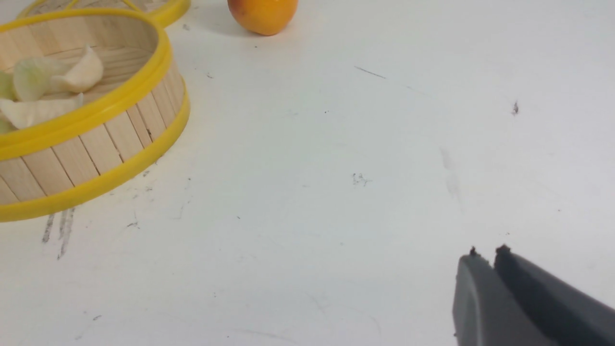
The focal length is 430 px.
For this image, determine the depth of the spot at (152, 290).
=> About 0.263 m
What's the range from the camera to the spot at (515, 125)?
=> About 0.348 m
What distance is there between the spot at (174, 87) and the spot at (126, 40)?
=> About 0.118 m
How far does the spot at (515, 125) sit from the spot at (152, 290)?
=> About 0.291 m
